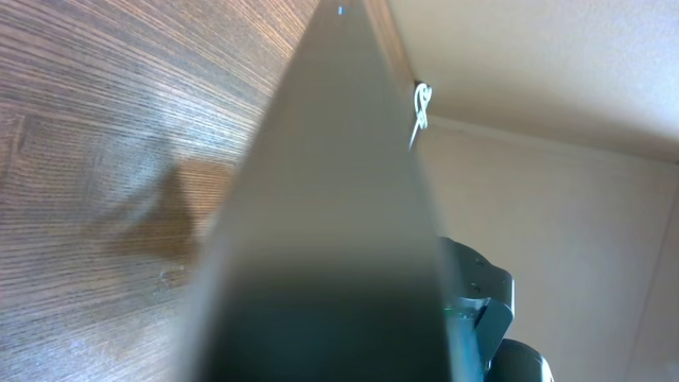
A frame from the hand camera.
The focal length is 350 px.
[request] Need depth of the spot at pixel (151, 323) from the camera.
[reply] about 0.251 meters
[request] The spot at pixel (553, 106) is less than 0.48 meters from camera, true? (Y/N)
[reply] N
